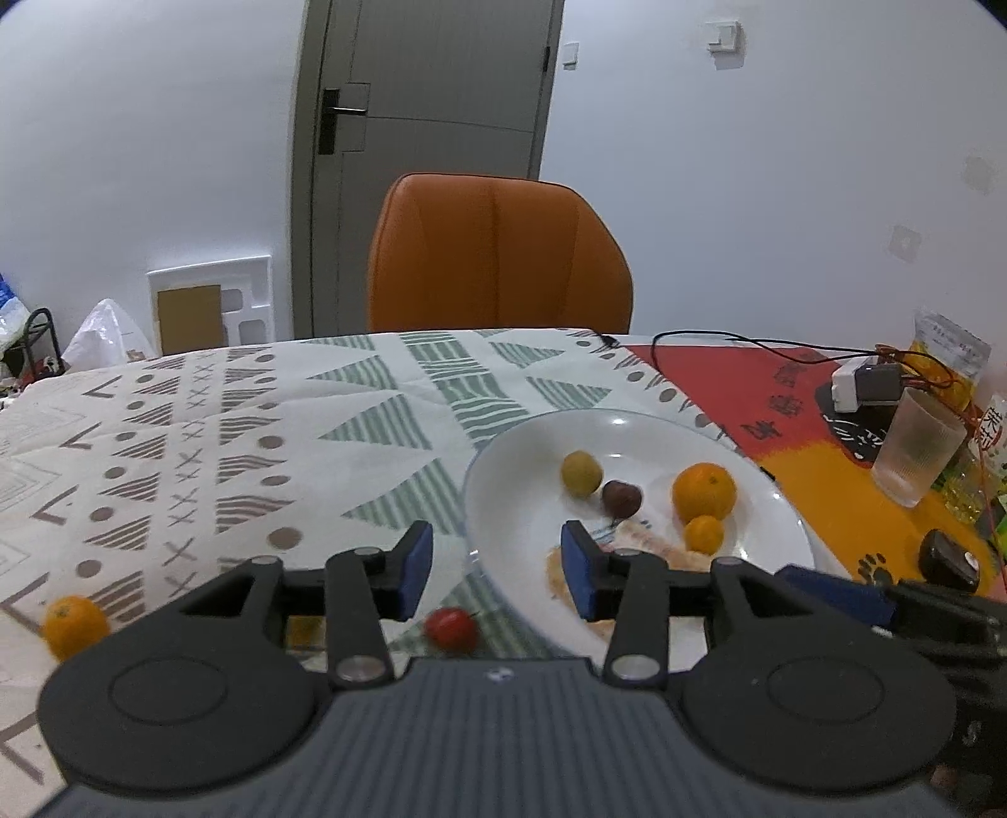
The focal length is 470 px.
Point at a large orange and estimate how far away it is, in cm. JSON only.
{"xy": [704, 489], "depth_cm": 26.3}
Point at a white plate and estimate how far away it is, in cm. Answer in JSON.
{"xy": [519, 506], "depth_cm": 26.6}
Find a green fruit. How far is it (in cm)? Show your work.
Pixel: (582, 472)
Edge pixels: (564, 458), (596, 489)
Apparent size = sqrt((596 - 564)**2 + (489 - 458)**2) = 45 px
Physical size ~ 2.8 cm
Distance from the camera = focal length * physical size / apparent size = 470 * 2.8 / 45 = 29.2 cm
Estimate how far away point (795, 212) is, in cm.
71.1
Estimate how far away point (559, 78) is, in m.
1.346
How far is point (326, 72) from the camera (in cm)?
111.7
